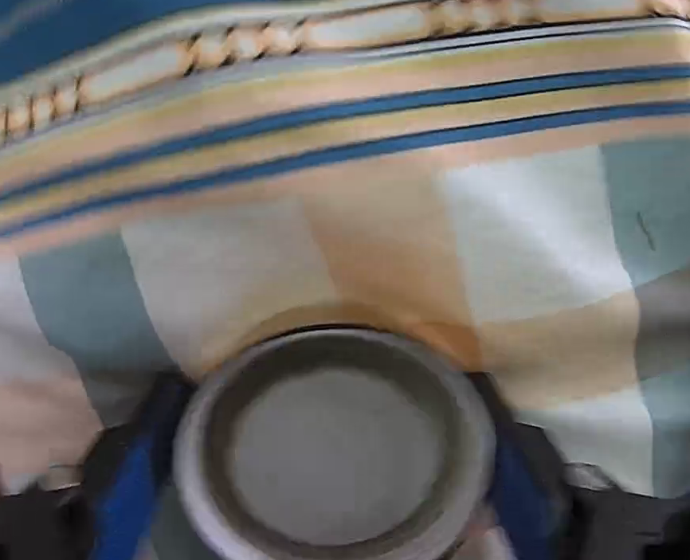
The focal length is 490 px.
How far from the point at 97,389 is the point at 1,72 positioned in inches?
3.29

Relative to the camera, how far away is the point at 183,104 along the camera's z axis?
9.4cm

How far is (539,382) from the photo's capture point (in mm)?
108

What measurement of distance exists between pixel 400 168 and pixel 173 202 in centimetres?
4.8

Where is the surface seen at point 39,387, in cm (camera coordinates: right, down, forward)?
(-7.8, 2.9, 10.6)

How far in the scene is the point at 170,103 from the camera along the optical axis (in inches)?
3.70

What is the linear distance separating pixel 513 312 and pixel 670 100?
0.066 m

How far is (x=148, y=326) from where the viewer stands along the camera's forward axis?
104 mm

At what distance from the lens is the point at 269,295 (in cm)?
10.4

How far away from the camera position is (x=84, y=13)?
0.089m

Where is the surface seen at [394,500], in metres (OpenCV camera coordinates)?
(0.011, 0.047, 0.097)

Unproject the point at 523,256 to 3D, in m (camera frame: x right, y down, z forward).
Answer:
(0.039, -0.005, 0.102)

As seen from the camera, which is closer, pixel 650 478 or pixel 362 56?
pixel 362 56

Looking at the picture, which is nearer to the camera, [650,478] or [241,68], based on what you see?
[241,68]

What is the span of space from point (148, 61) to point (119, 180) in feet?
0.088

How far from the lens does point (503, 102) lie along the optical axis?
0.096 metres

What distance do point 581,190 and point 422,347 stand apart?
0.050 meters

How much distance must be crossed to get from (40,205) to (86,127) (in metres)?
0.022

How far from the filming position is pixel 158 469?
3.54 inches

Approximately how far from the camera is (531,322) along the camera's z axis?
105 mm
